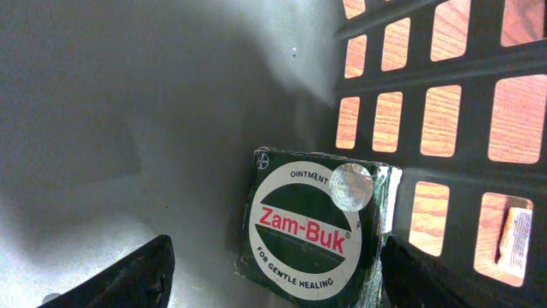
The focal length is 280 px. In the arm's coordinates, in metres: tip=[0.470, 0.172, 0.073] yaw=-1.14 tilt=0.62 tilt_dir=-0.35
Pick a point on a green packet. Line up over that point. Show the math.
Green packet: at (318, 219)
Going straight down, the gripper lands at: (226, 216)
Gap right in the picture ≈ 0.023 m
Gap up in the picture ≈ 0.008 m
Picture right, in the arm's axes = (cos(yaw), sin(yaw)) = (cos(-1.14), sin(-1.14)) = (0.418, -0.909)
Picture up, in the arm's axes = (-sin(yaw), cos(yaw)) = (0.909, 0.418)
Move = gap right × picture right + gap up × picture up = 0.023 × (0.418, -0.909) + 0.008 × (0.909, 0.418) = (0.017, -0.018) m
Target = tip + move = (0.470, 0.172) + (0.017, -0.018) = (0.487, 0.154) m
Distance to move = √(0.017² + (-0.018)²) = 0.025 m
Lined up to begin with (within 0.02 m)? 0.025 ≥ 0.02, so no
